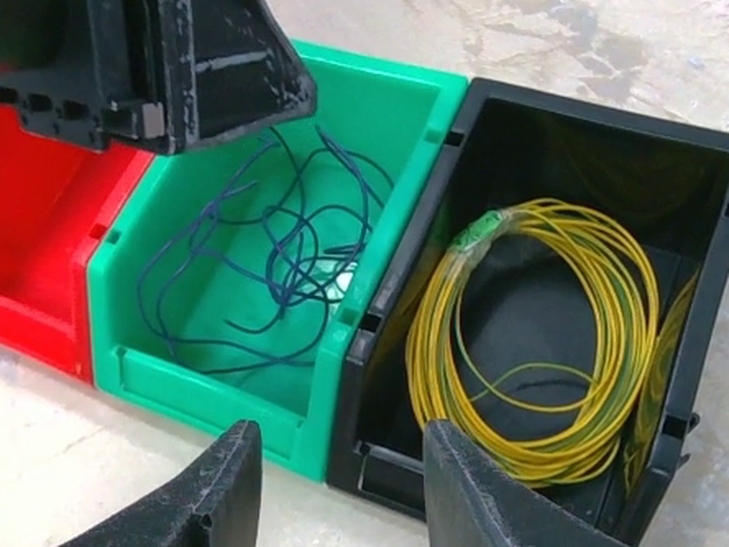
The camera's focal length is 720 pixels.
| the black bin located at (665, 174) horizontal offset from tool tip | right: 13.5 centimeters |
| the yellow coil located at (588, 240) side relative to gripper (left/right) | right |
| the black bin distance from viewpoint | 29.8 centimeters |
